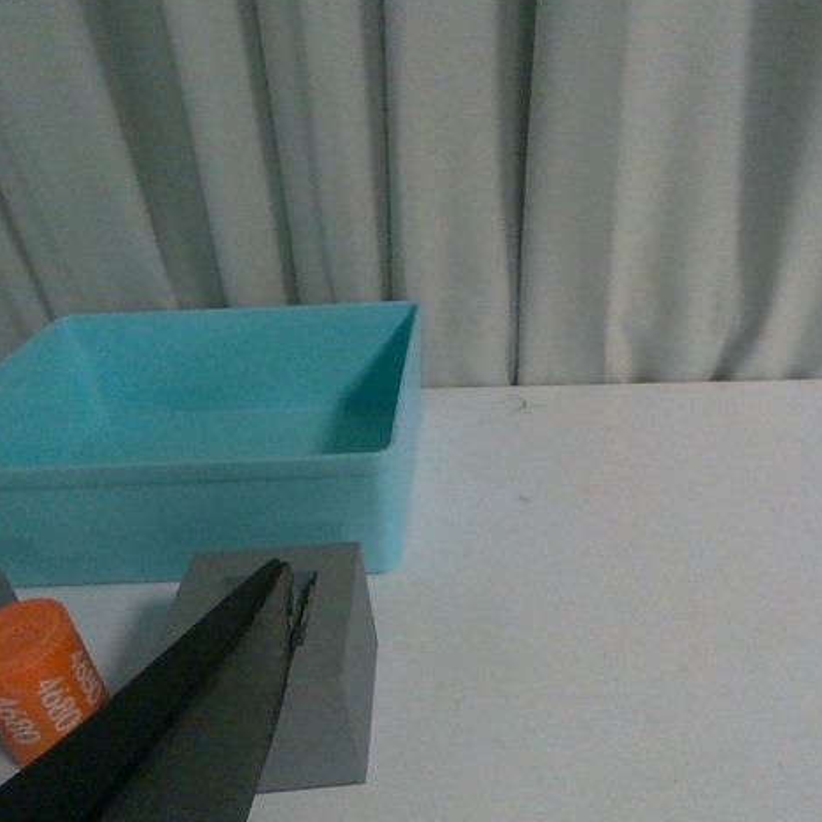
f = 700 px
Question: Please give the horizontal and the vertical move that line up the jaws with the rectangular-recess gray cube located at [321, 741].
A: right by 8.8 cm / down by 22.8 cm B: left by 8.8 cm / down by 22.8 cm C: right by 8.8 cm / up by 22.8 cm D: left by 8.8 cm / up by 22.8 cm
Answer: B

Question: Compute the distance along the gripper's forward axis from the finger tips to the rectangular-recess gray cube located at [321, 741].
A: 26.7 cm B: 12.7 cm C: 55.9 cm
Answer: B

